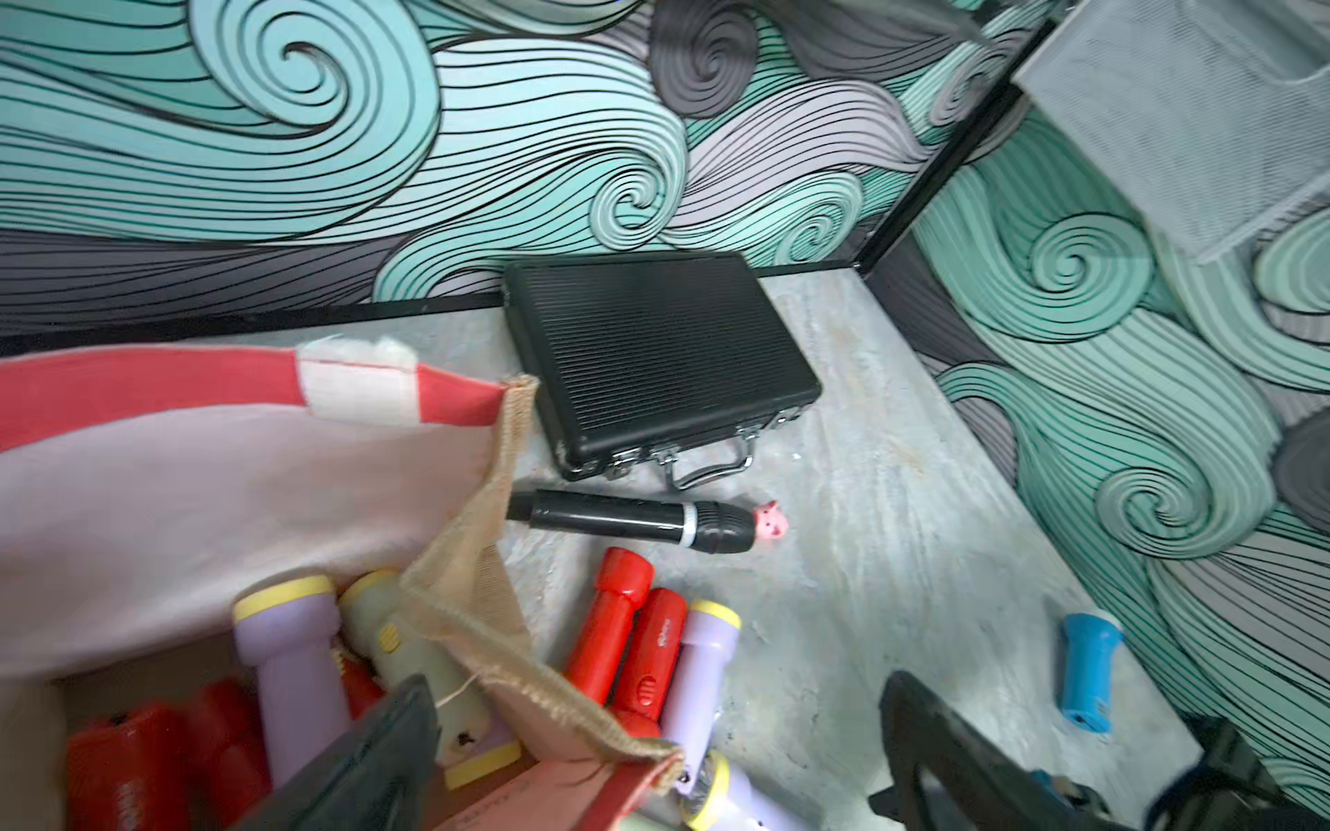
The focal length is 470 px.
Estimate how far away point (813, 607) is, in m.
0.449
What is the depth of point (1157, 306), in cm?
53.5
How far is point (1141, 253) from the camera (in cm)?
53.6
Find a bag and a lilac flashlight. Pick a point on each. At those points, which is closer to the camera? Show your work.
Bag: at (201, 471), depth ≈ 18.2 cm
Lilac flashlight: at (713, 624), depth ≈ 37.1 cm
Compare the depths: 18.2 < 37.1
Closer to the camera: bag
